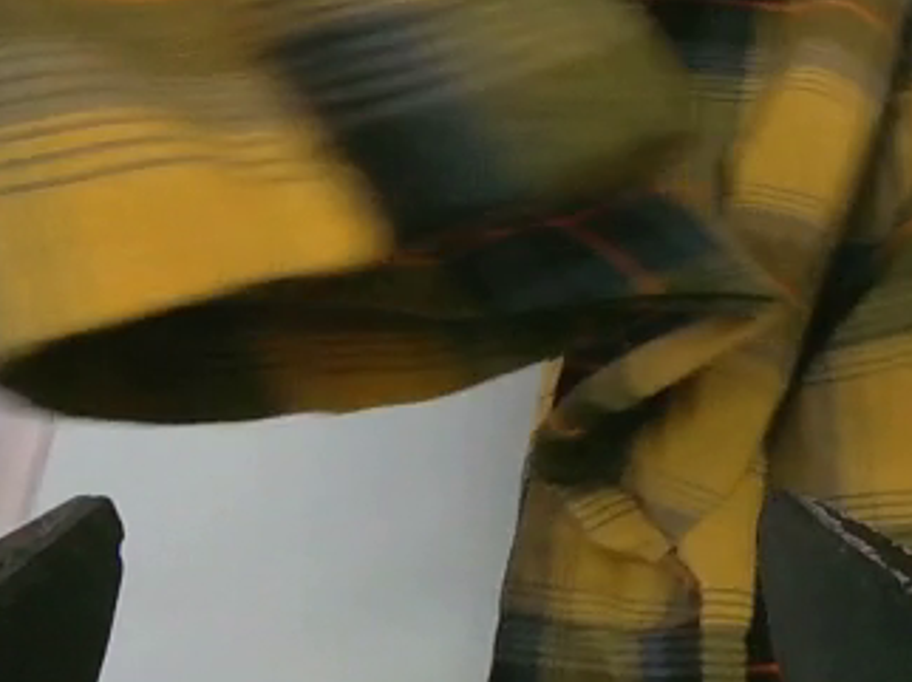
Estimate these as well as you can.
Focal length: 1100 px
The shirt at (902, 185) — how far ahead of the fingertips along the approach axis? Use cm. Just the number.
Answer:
20.3
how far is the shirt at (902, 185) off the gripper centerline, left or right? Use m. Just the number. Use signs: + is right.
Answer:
+0.153
